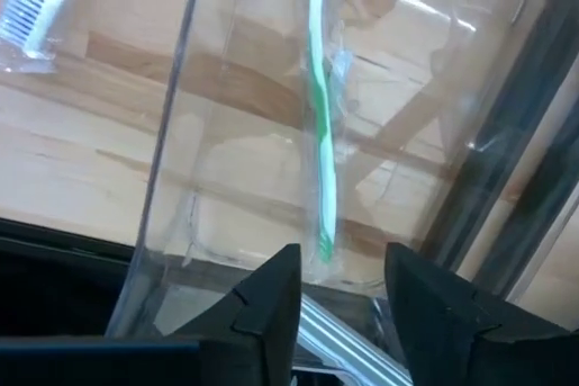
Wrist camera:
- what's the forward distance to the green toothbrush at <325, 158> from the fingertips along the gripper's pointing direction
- 10.8 cm.
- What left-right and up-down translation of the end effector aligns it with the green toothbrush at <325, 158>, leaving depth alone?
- 0.6 cm left, then 0.4 cm up.
